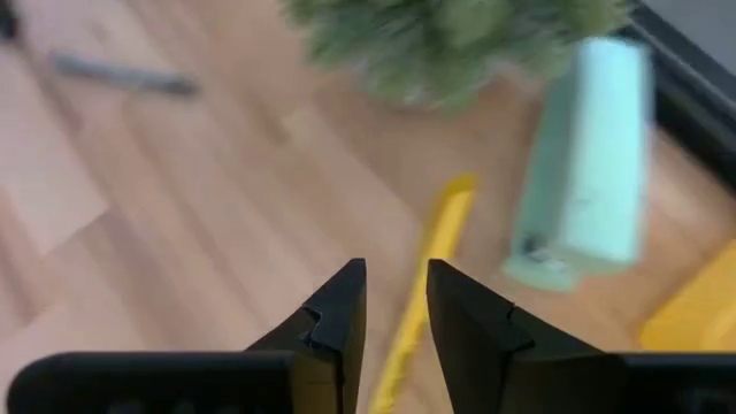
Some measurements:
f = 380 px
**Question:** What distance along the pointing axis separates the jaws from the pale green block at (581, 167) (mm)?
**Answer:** ~41 mm

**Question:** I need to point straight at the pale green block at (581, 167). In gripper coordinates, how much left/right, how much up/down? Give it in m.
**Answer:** Right: 0.070 m and up: 0.021 m

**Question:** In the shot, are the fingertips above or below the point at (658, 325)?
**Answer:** Above

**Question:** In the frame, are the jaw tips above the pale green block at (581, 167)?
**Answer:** No

